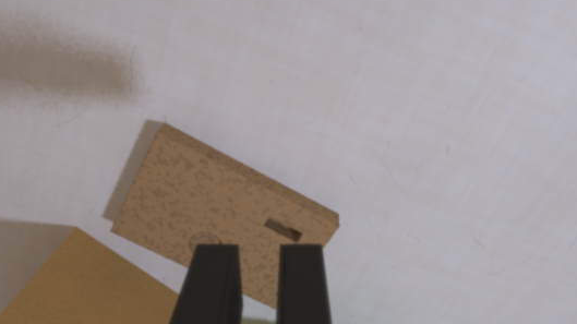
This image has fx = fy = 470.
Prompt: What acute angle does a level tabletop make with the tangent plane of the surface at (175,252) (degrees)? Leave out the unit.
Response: 0

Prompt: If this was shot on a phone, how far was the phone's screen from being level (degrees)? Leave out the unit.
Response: 26

